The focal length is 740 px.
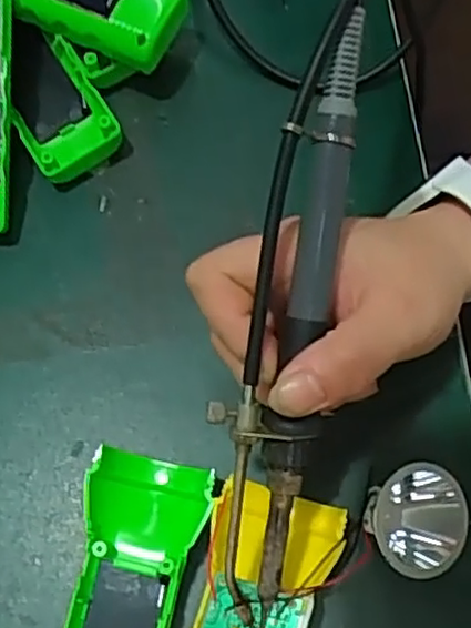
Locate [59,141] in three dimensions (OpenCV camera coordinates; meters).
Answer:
(-0.086, -0.083, 0.374)

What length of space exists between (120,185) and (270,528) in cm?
18.8

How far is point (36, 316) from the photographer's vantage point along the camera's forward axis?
348 mm

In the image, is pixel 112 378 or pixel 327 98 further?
pixel 112 378

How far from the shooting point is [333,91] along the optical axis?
0.242m

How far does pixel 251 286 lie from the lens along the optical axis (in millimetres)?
257

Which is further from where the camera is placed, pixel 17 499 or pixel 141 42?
pixel 141 42

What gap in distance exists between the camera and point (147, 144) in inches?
14.94

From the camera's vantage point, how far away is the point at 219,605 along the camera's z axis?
277 millimetres

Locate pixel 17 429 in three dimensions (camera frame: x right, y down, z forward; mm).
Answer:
(-98, 52, 328)

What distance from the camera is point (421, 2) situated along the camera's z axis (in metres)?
0.357

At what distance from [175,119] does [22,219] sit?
3.56 inches

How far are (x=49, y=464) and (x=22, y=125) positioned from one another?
0.162 metres

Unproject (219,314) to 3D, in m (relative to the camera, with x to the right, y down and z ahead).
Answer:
(-0.005, 0.001, 0.257)

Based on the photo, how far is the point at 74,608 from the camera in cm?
28.6

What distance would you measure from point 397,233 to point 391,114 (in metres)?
0.112

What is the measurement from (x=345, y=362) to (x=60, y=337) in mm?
156

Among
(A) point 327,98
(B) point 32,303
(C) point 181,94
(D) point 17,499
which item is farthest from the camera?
(C) point 181,94

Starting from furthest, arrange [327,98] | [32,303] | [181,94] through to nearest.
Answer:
1. [181,94]
2. [32,303]
3. [327,98]

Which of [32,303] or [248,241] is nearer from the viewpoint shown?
[248,241]

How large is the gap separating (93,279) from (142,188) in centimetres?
5.1

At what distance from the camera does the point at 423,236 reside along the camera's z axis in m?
0.294

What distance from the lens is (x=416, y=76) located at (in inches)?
15.42
